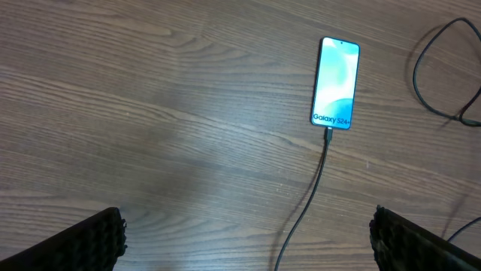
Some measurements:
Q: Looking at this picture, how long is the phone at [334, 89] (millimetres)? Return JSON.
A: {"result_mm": 156}
